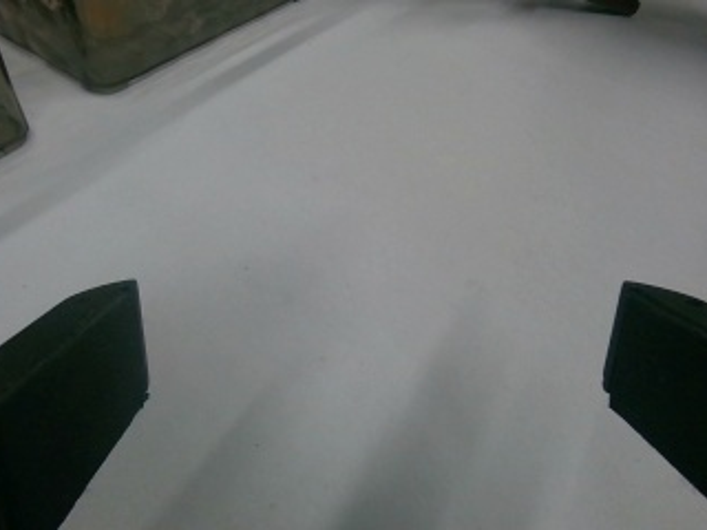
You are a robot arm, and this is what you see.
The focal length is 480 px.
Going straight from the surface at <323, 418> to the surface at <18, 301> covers 9.4 cm.
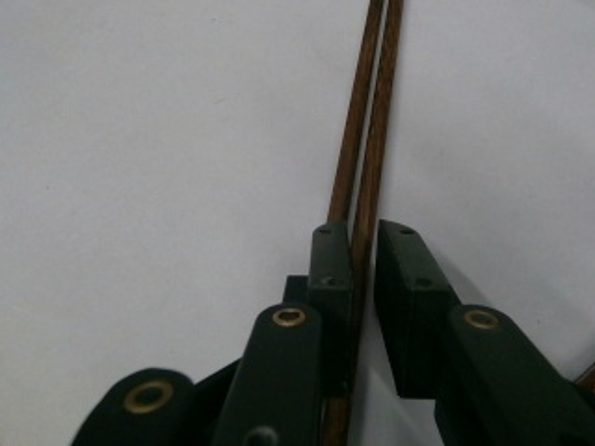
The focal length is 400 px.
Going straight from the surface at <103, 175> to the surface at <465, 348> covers 12.8 cm.
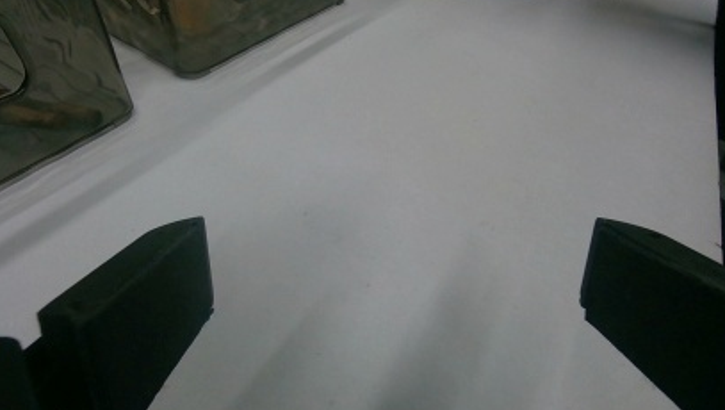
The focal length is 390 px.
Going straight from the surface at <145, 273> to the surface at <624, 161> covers 24.1 cm.
